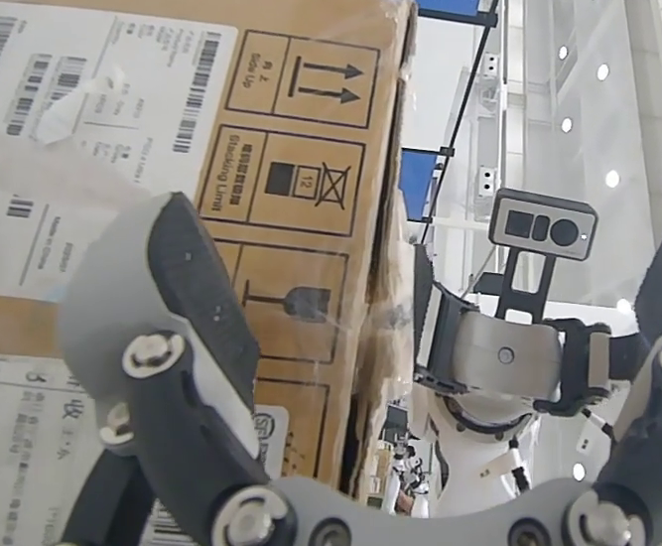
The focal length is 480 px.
**Question:** I'd like to know the distance between the point at 525,154 and the point at 523,139. Measure in inches. Tell me briefly.
**Answer:** 9 inches

**Question:** what depth is the point at 25,363 at
Measure in inches. Tell me briefly.
**Answer:** Approximately 5 inches.

**Question:** Please estimate how far the point at 534,1 lies from the point at 342,529. Measure in inches. Tell me briefly.
**Answer:** ~329 inches

**Question:** What's the straight distance from the point at 608,503 over to the point at 25,363 (inches)? Tell me briefly.
**Answer:** The distance is about 5 inches.

**Question:** Is it the point at 608,503 or the point at 523,139 that's farther from the camera? Tell me briefly.
**Answer:** It's the point at 523,139.

**Question:** What's the camera depth reading for the point at 525,154 (inches)? Tell me briefly.
**Answer:** Close to 259 inches.

**Question:** How far does the point at 534,1 lie from the point of view of this shot (inches)? Tell me briefly.
**Answer:** Depth: 257 inches.

**Question:** Please tell me whether the point at 342,529 or the point at 204,193 is farther from the camera. Tell me briefly.
**Answer:** I'd go with the point at 204,193.

